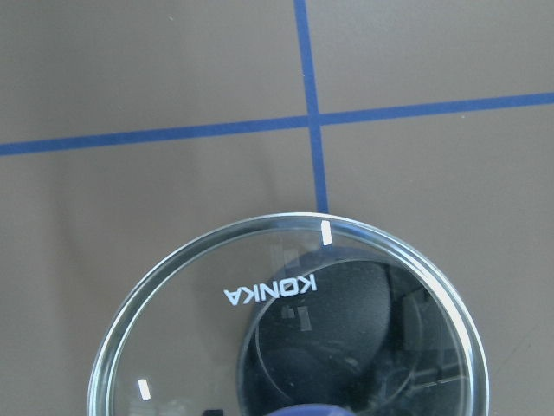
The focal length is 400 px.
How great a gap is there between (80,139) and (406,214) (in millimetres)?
300

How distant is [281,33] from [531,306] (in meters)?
0.343

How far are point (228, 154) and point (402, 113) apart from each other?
161mm

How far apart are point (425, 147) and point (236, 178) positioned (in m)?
0.174

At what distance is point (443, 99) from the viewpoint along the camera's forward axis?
36.5 cm

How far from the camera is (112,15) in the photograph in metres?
0.349

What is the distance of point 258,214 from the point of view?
36.4 cm

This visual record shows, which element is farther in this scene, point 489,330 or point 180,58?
point 489,330

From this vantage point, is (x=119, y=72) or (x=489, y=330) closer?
(x=119, y=72)

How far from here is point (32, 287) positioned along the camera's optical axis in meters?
0.360

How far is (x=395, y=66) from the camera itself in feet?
1.185

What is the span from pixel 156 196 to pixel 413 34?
27.2 cm

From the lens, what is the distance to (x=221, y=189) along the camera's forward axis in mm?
362

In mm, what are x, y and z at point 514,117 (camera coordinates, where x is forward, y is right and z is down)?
(368, 218, -85)

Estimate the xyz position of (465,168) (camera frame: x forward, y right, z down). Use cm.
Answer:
(36.9, 17.3, -3.8)

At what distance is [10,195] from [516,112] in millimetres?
462

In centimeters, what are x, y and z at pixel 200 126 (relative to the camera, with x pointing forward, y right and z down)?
(35.7, -6.8, -7.4)

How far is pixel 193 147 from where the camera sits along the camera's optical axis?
0.358 metres

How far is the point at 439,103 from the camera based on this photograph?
365 mm

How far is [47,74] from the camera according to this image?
1.146ft
